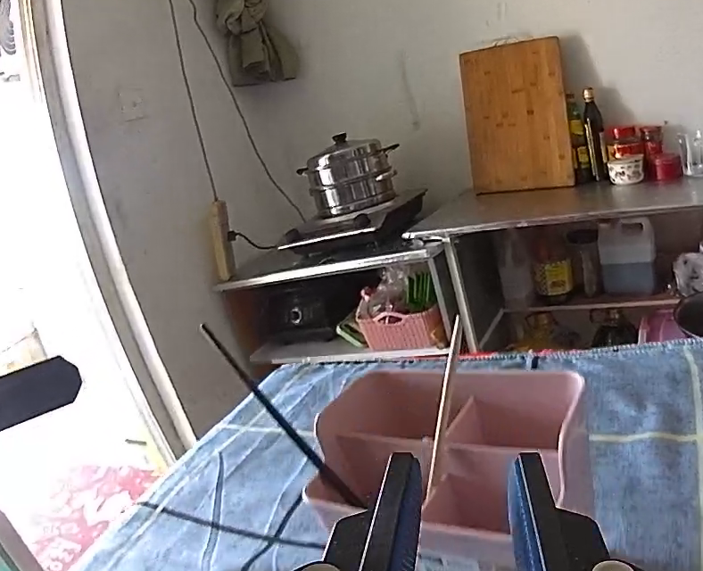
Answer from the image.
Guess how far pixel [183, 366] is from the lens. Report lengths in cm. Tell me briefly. The camera is separated from pixel [183, 366] by 153.8 centimeters.
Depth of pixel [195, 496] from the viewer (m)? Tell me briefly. From the viewpoint of this photo, pixel [195, 496] is 0.520 meters away.
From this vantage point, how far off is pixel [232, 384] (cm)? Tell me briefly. The range from the camera to pixel [232, 384] is 167.7 centimeters.
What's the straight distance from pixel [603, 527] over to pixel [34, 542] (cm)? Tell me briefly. Taking depth into account, pixel [603, 527] and pixel [34, 542] are 217.5 centimeters apart.
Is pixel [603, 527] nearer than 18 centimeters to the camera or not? Nope
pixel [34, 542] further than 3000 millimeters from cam Nope
